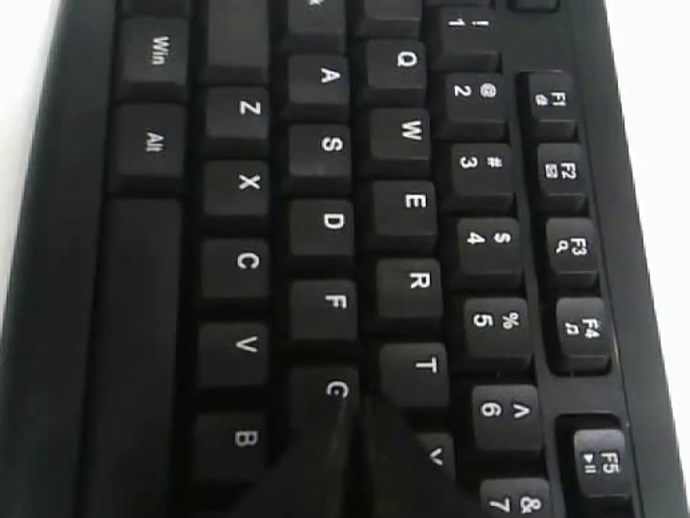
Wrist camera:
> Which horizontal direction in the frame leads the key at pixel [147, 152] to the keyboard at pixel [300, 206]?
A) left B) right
B
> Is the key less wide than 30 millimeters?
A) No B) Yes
B
